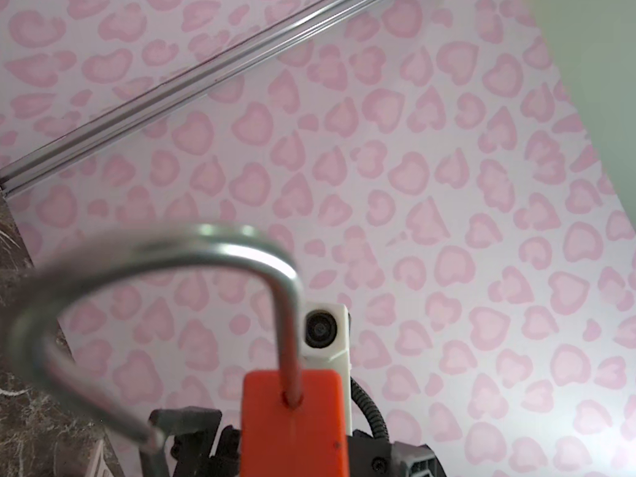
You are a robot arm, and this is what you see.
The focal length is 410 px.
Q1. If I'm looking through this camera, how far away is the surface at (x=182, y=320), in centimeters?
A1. About 69.2 cm.

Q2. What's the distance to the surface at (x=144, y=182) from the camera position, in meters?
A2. About 0.709 m.

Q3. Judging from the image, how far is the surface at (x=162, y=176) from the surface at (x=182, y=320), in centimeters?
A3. About 23.8 cm.

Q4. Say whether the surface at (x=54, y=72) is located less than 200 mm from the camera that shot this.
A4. No.

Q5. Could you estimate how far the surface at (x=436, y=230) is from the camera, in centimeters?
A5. About 74.0 cm.

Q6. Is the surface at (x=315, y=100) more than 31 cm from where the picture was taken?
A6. Yes.

